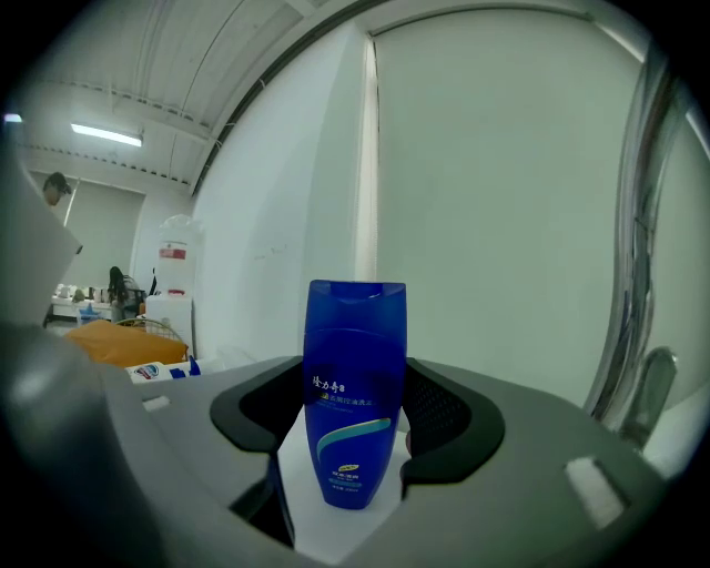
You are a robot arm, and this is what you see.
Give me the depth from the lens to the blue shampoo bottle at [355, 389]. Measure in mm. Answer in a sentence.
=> The depth of the blue shampoo bottle at [355, 389] is 67 mm.
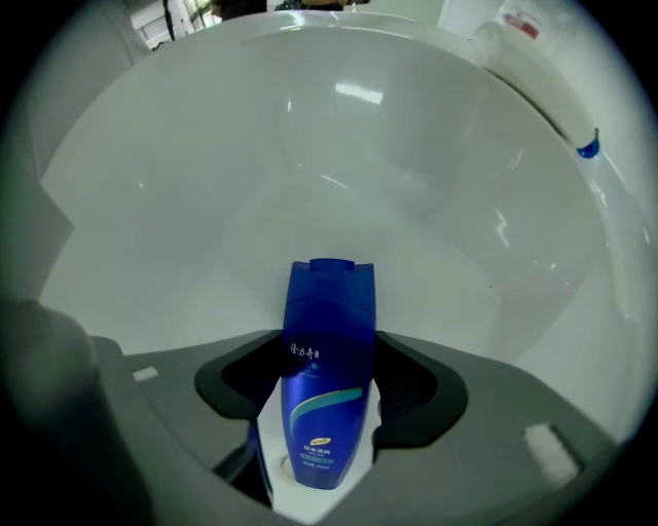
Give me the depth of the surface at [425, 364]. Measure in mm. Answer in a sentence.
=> The depth of the surface at [425, 364] is 48 mm.
